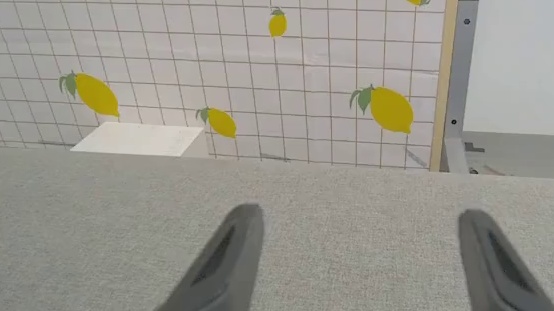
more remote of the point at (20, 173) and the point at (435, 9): point at (435, 9)
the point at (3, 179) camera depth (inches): 17.9
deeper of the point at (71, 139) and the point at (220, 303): point at (71, 139)
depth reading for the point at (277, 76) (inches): 36.3
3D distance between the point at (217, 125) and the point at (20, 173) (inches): 22.1
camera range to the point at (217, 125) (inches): 39.6
